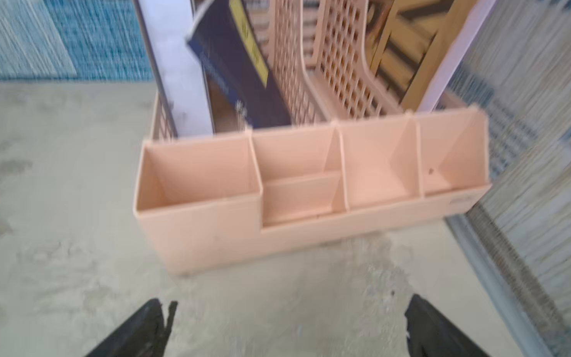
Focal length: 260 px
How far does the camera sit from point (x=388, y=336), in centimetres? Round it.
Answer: 22
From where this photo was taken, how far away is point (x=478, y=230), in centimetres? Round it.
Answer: 33
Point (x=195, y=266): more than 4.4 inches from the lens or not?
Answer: Yes
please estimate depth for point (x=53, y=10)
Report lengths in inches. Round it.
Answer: 15
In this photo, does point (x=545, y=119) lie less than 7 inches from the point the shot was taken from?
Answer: No
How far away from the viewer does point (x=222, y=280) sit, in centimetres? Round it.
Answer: 24
